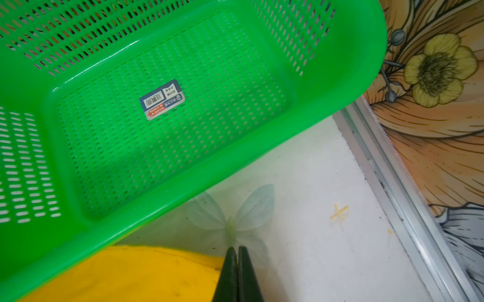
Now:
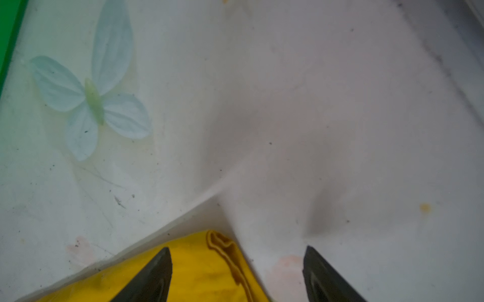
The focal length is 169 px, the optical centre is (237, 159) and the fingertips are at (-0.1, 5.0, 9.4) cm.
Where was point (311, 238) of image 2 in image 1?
out of view
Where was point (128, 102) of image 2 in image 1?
[256, 242]
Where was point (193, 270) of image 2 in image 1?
out of view
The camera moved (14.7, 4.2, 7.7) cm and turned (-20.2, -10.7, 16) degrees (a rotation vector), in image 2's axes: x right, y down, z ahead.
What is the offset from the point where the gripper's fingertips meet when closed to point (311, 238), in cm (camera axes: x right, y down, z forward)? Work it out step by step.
Same point in image 1: out of view, so can't triangulate
Estimated depth ≈ 10.4 cm
Right of the camera ≈ 4.6 cm
Down from the camera ≈ 4.5 cm
From the fingertips = (right, down, depth) − fingertips = (4.6, 4.5, 10.4) − (-0.1, 5.0, 9.4) = (4.7, -0.5, 1.0) cm
Between the fingers? maybe
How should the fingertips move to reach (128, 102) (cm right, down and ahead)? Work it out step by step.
Same point in image 1: (256, 242)
Lens distortion: small
With the camera's turn undone = (256, 242) rotated by (20.2, 10.7, -16) degrees = (299, 167)
Disparity in x = 299 − 128 = 171 px
Pixels from centre = 299 − 237 = 62 px
Depth = (focal length × move right − pixels from centre × move ahead) / disparity = (169 × 14.7 − 62 × 7.7) / 171 = (2484.3 − 477.4) / 171 = 2006.9 / 171 = 11.7 cm
Right of the camera ≈ -7.5 cm
Down from the camera ≈ -3.7 cm
From the fingertips = (right, down, depth) − fingertips = (-7.5, -3.7, 11.7) − (-0.1, 5.0, 9.4) = (-7.4, -8.7, 2.3) cm
Between the fingers? no
